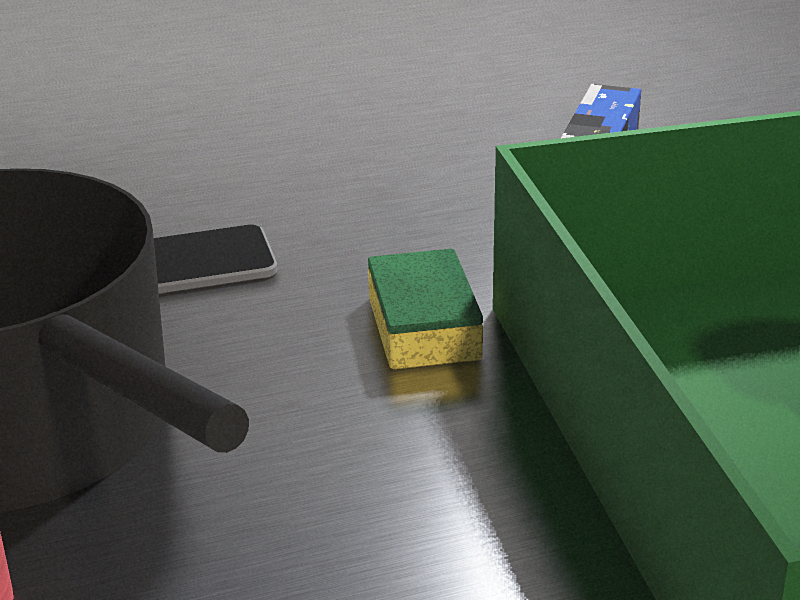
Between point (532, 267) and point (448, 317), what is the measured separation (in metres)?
0.067

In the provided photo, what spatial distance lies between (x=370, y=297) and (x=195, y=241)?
0.151 meters

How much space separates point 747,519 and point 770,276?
16.50 inches

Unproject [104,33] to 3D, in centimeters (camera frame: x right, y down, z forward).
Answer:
(-29.9, -27.0, 141.1)

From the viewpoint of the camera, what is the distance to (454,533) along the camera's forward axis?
2.430 ft

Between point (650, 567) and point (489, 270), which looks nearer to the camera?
point (650, 567)

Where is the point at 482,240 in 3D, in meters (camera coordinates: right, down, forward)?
(0.060, -0.044, 1.020)

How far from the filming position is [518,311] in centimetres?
87.4

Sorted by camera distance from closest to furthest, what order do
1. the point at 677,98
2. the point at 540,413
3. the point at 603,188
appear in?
1. the point at 540,413
2. the point at 603,188
3. the point at 677,98

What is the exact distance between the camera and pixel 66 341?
2.277ft

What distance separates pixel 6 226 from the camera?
2.908 feet

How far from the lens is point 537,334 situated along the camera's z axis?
83.9 cm

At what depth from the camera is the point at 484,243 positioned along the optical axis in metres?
1.016

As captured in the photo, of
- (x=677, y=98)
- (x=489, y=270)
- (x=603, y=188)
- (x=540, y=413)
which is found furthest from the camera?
(x=677, y=98)

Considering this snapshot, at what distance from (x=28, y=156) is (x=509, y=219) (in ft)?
1.585

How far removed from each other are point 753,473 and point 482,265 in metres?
0.281

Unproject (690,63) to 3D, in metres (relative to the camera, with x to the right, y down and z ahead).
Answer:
(0.274, -0.223, 1.312)

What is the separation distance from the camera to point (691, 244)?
93.9cm

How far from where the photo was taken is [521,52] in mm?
1344

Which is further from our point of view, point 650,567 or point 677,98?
point 677,98

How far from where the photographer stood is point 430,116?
1216 millimetres

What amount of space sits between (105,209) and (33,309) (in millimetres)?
103
